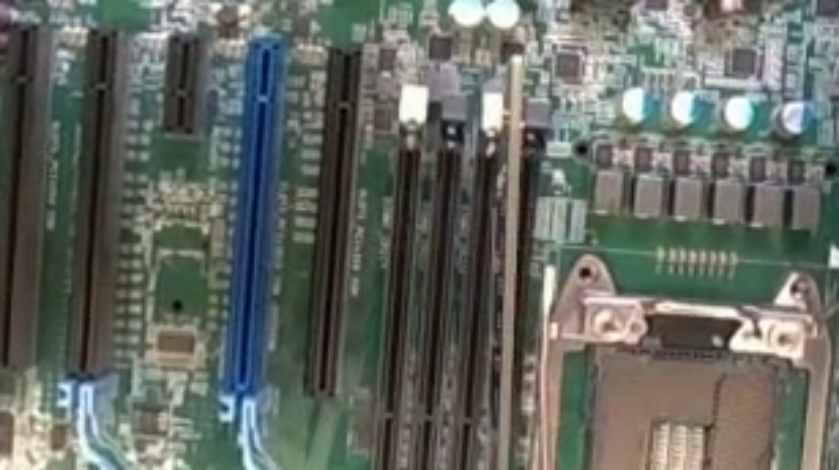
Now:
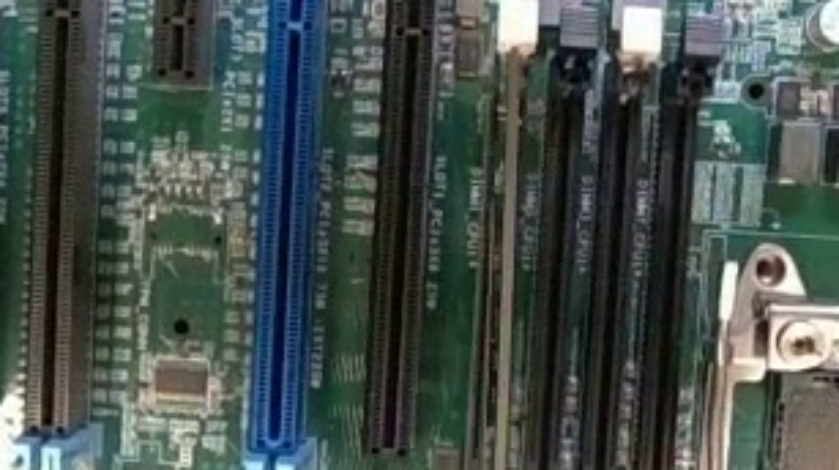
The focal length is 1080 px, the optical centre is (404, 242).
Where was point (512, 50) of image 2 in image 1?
[410, 120]
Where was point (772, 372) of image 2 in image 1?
[589, 345]
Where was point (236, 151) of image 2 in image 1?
[219, 183]
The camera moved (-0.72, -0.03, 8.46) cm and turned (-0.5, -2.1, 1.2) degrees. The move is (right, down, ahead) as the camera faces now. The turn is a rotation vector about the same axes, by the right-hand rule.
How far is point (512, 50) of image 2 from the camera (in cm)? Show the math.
Match in image 1: (410, 120)
Lens distortion: small
Corrected for the turn = (410, 120) rotated by (0.5, 2.1, -1.2) degrees = (447, 110)
Disparity in x = 447 - 512 = -65 px
Pixels from centre = 447 - 404 = 43 px
Depth = (focal length * move right - pixels from centre * move ahead) / disparity = (1080 * (-0.72) - 43 * 8.46) / (-65) = (-777.6 - 363.78) / (-65) = -1141.38 / (-65) = 17.6 cm
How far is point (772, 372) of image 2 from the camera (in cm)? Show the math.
Match in image 1: (589, 345)
Lens distortion: small
Corrected for the turn = (589, 345) rotated by (0.5, 2.1, -1.2) degrees = (632, 332)
Disparity in x = 632 - 772 = -140 px
Pixels from centre = 632 - 404 = 228 px
Depth = (focal length * move right - pixels from centre * move ahead) / disparity = (1080 * (-0.72) - 228 * 8.46) / (-140) = (-777.6 - 1928.88) / (-140) = -2706.48 / (-140) = 19.3 cm
